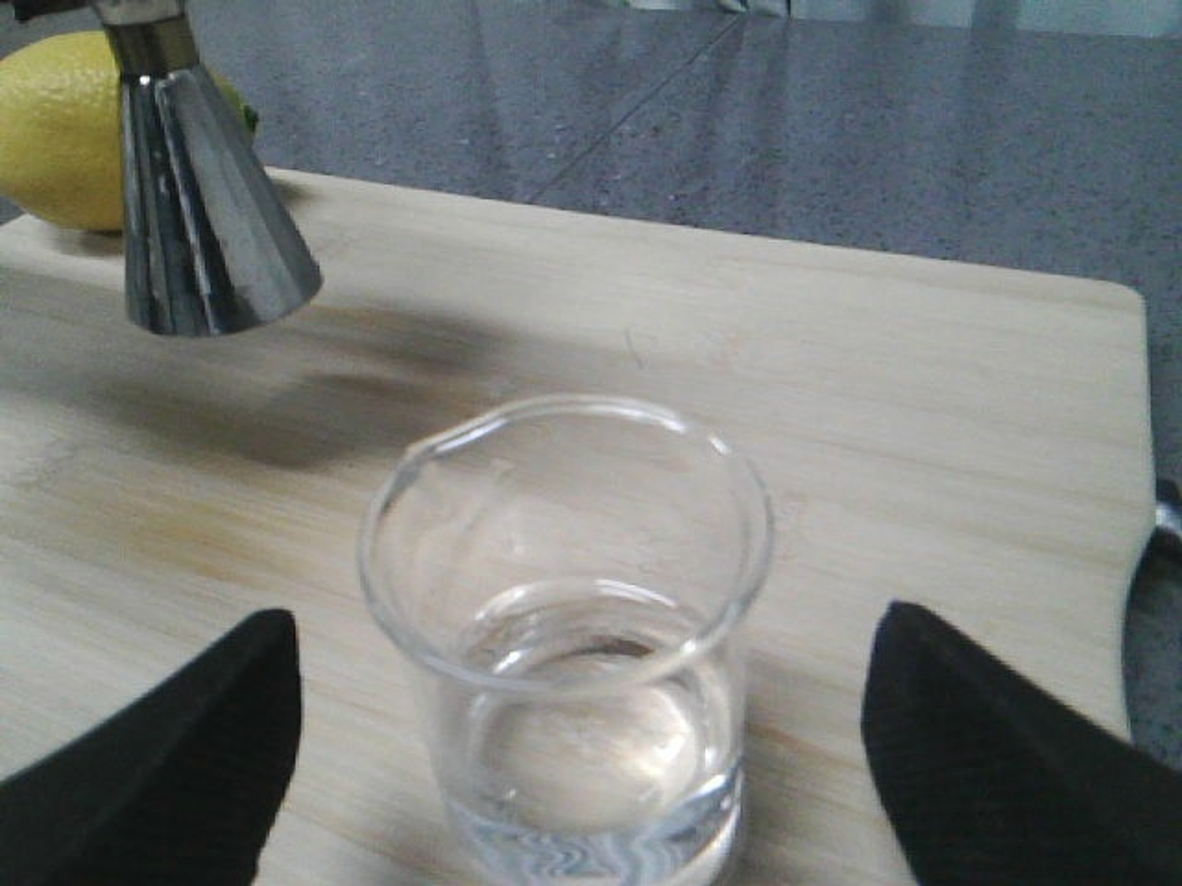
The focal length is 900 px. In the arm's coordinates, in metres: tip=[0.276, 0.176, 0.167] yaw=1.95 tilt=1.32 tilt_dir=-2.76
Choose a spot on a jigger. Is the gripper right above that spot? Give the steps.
Jigger: at (218, 259)
Spot straight below the gripper: (612, 820)
Offset right in the picture ≈ -0.078 m
Offset up in the picture ≈ 0.100 m
Picture right, in the arm's axes = (cos(yaw), sin(yaw)) = (cos(1.95), sin(1.95)) = (-0.370, 0.929)
Picture up, in the arm's axes = (-sin(yaw), cos(yaw)) = (-0.929, -0.370)
Move = offset right × picture right + offset up × picture up = -0.078 × (-0.370, 0.929) + 0.100 × (-0.929, -0.370) = (-0.064, -0.109) m
New position = tip + move = (0.276, 0.176) + (-0.064, -0.109) = (0.212, 0.067) m
Distance to move = √((-0.064)² + (-0.109)²) = 0.126 m
Lined up (within 0.02 m)? 0.126 ≥ 0.02, so no
